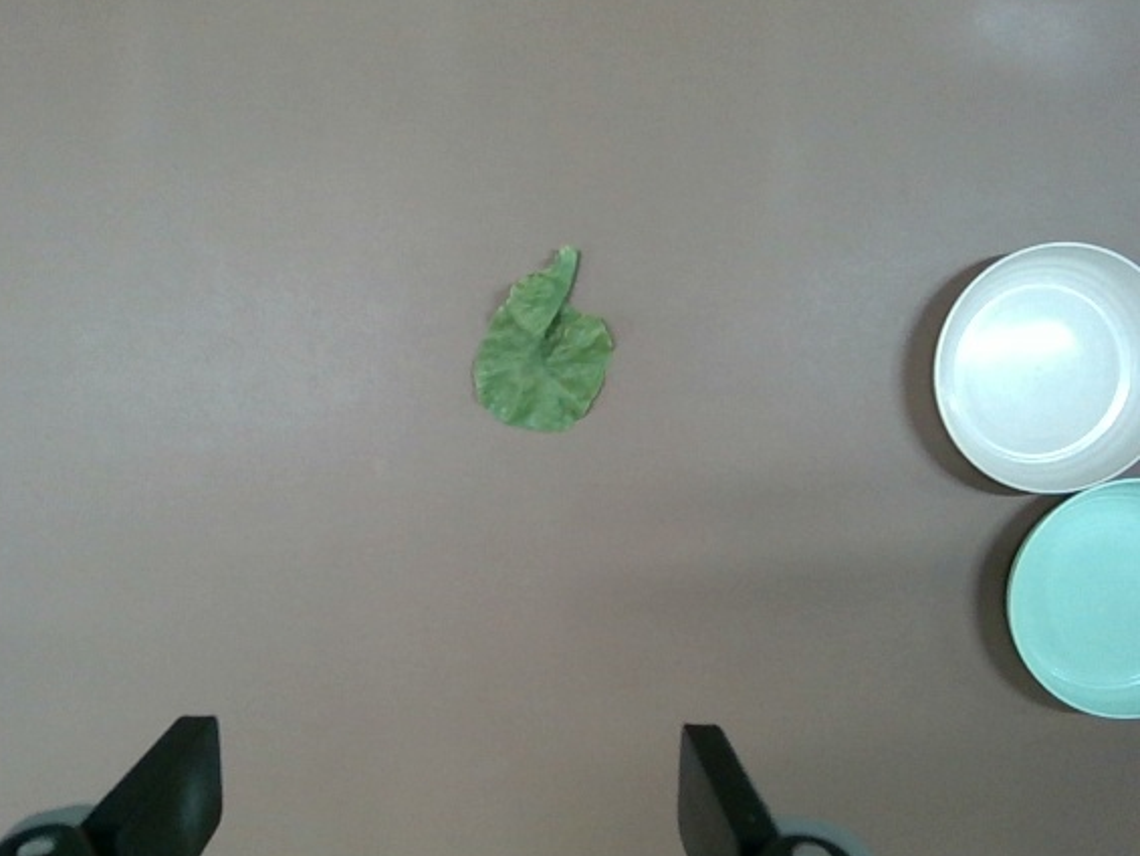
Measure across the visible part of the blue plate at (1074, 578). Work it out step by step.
Real size ≈ 17.1 cm
Edges: (1073, 499), (1073, 705)
Size in pixels = 705 − 499 = 206 px
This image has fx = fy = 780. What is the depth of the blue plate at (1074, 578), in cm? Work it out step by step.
Distance from the camera = focal length × real size ÷ size in pixels = 780 × 17.1 ÷ 206 = 64.7 cm
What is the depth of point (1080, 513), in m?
0.64
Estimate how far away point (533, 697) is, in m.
0.66
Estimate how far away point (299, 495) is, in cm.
64.8
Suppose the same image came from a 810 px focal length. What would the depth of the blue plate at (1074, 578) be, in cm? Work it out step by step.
Distance from the camera = focal length × real size ÷ size in pixels = 810 × 17.1 ÷ 206 = 67.2 cm
